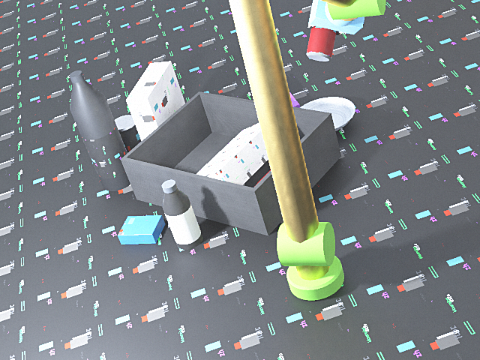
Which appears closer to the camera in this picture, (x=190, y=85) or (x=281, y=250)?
(x=281, y=250)

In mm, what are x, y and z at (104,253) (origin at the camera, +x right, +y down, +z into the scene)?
(-304, 164, 2036)

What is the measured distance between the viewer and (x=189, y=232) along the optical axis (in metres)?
1.943

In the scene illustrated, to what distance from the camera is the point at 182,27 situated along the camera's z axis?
2.922m

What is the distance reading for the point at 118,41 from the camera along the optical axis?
2.963 m

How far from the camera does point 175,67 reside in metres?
2.698

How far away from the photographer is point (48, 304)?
1937 millimetres

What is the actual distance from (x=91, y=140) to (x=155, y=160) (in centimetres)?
16.1

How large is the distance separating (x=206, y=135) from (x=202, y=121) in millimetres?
42

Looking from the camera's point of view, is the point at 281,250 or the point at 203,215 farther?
the point at 203,215

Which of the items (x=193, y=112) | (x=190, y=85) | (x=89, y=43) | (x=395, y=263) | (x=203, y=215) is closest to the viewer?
(x=395, y=263)

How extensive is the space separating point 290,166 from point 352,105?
662 millimetres

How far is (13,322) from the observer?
1.920 metres

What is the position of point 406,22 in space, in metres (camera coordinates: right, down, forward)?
(0.469, -0.445, 2.556)

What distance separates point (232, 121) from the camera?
2255mm

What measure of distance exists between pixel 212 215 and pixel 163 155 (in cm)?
26.7

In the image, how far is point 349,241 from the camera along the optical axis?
72.84 inches
